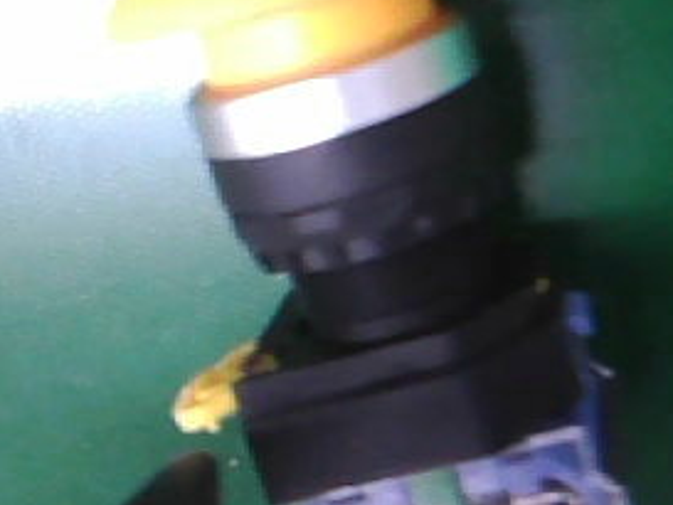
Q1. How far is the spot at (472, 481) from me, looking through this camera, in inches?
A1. 5.0 inches.

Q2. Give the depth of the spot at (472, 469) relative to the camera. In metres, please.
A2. 0.127 metres.

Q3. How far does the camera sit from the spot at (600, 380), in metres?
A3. 0.138 metres.

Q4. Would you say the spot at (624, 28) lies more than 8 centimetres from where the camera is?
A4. Yep.

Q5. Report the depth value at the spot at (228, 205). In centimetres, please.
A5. 12.3 centimetres.

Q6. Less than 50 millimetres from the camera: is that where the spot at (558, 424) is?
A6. Nope.

